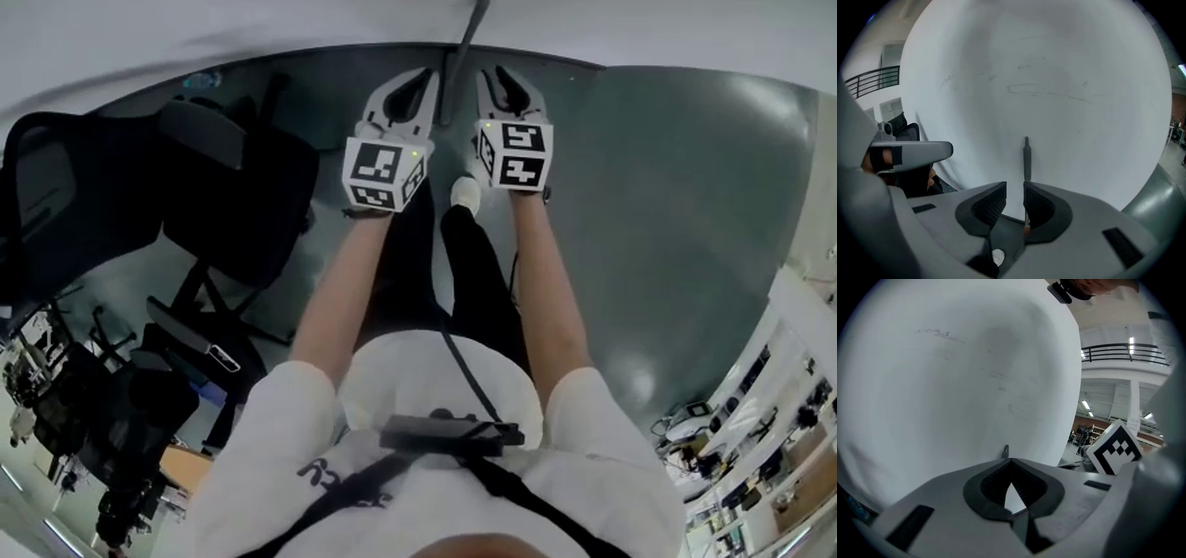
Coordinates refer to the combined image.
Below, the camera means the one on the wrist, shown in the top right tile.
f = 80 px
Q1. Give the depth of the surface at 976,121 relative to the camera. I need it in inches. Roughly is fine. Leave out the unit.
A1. 10

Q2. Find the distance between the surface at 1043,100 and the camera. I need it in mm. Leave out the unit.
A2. 159

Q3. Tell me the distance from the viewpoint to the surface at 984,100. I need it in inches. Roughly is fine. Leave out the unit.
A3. 8

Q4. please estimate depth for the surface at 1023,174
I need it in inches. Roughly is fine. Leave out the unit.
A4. 11

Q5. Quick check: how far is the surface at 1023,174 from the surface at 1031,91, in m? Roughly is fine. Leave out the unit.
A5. 0.25

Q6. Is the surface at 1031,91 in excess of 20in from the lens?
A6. no

